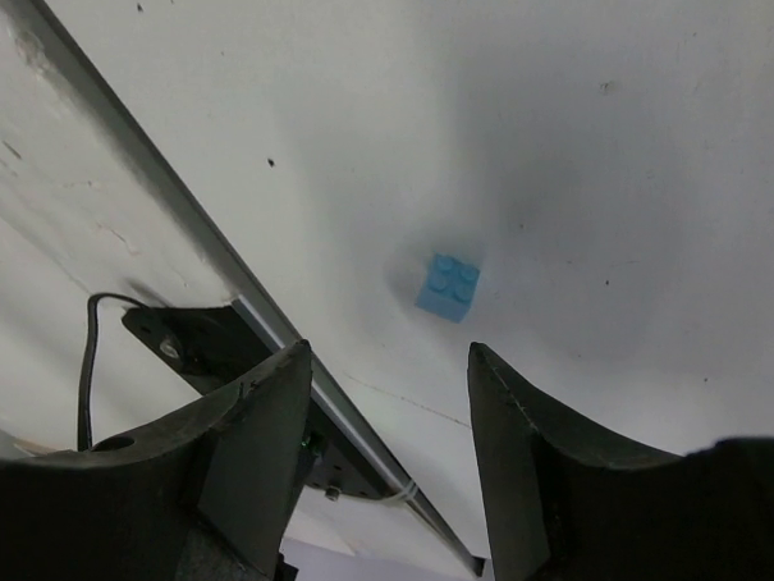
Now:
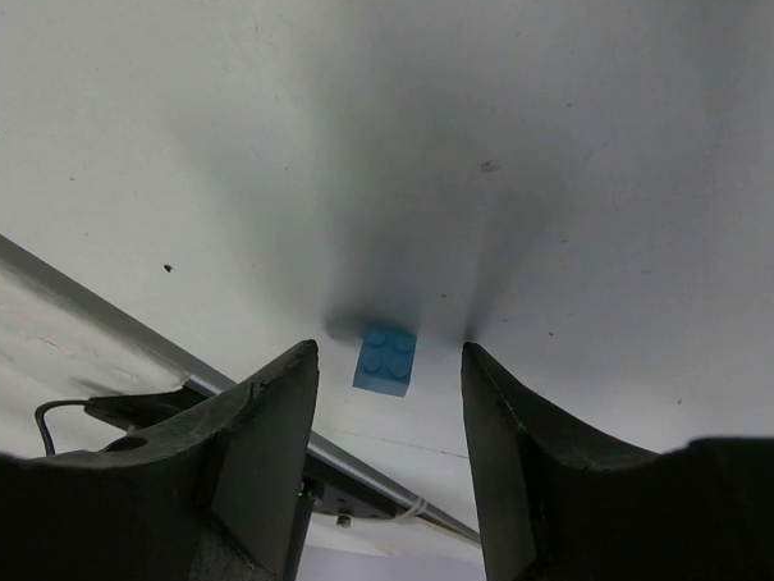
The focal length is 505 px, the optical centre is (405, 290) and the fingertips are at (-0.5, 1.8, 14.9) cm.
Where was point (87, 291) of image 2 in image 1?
[179, 181]
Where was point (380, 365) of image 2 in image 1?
[446, 286]
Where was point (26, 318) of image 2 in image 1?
[113, 200]
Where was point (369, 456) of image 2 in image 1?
[379, 417]
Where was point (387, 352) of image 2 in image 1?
[453, 277]
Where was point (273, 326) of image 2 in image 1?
[345, 244]
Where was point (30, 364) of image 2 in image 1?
[89, 257]
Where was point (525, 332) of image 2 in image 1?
[584, 277]
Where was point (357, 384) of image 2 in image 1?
[420, 303]
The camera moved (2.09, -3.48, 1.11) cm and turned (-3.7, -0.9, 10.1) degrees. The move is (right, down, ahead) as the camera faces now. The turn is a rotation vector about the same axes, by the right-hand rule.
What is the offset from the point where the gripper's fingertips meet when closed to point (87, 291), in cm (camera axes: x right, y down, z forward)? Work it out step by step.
In image 1: (179, 181)
Lens distortion: small
Without the rotation = (179, 181) rotated by (3.7, 0.9, -10.1) degrees = (167, 189)
Disparity in y = 189 - 291 = -102 px
Pixels from centre = 189 - 290 = -101 px
Depth = (focal length × move down - pixels from centre × move ahead) / disparity = (505 × (-3.48) - (-101) × 1.11) / (-102) = (-1757.4 - (-112.11)) / (-102) = -1645.29 / (-102) = 16.1 cm
Right of the camera = (x - centre x) × depth / focal length = (87 - 405) × 16.1 / 505 = -10.1 cm
Down from the camera = (y - centre y) × depth / focal length = (291 - 290) × 16.1 / 505 = 0.0 cm
From the fingertips = (right, down, depth) - fingertips = (-10.1, 0.0, 16.1) - (-0.5, 1.8, 14.9) = (-9.6, -1.8, 1.2) cm
Would the fingertips close on that exact spot? no
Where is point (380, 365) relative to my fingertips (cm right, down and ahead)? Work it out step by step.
In image 1: (446, 286)
Lens distortion: small
Without the rotation = (446, 286) rotated by (3.7, 0.9, -10.1) degrees = (450, 246)
Disparity in y = 246 - 365 = -119 px
Pixels from centre = 246 - 290 = -44 px
Depth = (focal length × move down - pixels from centre × move ahead) / disparity = (505 × (-3.48) - (-44) × 1.11) / (-119) = (-1757.4 - (-48.84)) / (-119) = -1708.56 / (-119) = 14.4 cm
Right of the camera = (x - centre x) × depth / focal length = (380 - 405) × 14.4 / 505 = -0.7 cm
Down from the camera = (y - centre y) × depth / focal length = (365 - 290) × 14.4 / 505 = 2.1 cm
From the fingertips = (right, down, depth) - fingertips = (-0.7, 2.1, 14.4) - (-0.5, 1.8, 14.9) = (-0.2, 0.3, -0.5) cm
Would the fingertips close on that exact spot? yes
